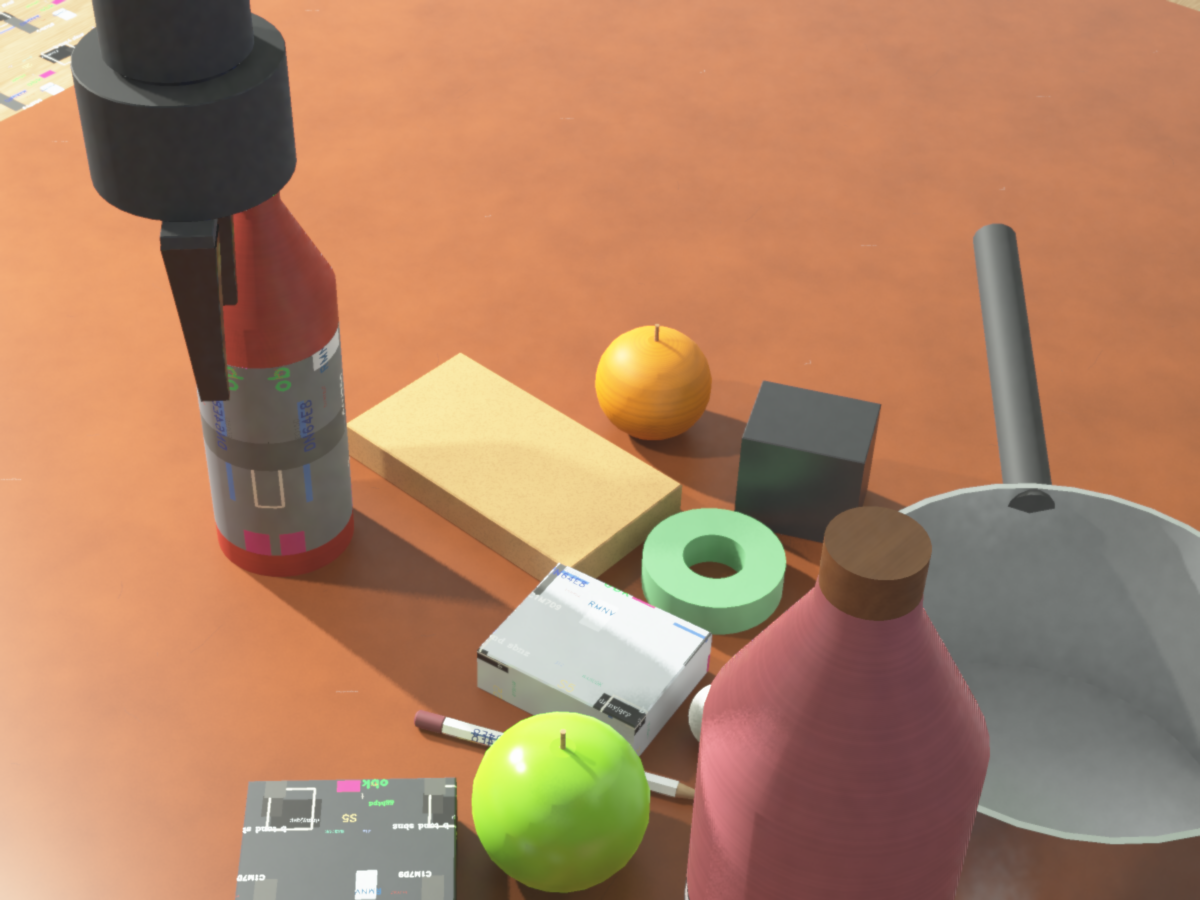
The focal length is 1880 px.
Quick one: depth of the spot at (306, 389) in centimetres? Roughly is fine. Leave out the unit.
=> 88
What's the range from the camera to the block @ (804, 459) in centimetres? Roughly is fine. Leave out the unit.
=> 95
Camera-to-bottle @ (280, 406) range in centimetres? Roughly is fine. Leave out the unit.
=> 88
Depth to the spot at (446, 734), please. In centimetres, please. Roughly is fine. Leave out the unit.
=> 87
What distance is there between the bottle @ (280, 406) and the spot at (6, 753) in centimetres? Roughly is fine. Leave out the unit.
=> 20
